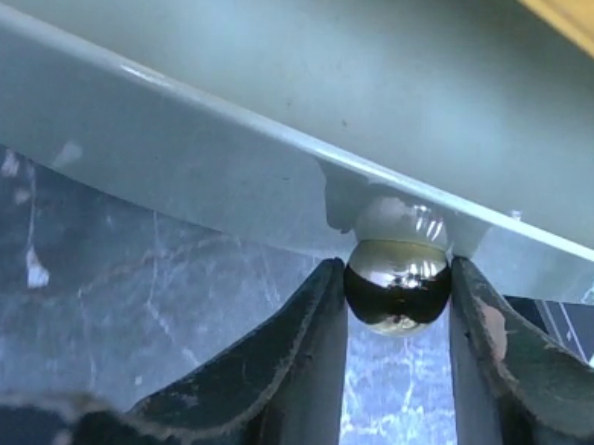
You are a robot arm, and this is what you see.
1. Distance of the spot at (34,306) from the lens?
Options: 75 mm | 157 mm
157 mm
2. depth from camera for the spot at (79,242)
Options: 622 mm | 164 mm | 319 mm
164 mm
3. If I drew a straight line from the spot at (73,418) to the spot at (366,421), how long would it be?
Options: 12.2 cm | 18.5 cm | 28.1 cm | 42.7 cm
18.5 cm
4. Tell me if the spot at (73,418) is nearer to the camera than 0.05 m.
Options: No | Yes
Yes
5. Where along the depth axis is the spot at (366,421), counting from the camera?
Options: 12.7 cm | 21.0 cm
21.0 cm
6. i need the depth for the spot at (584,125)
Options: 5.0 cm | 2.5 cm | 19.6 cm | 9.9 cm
19.6 cm
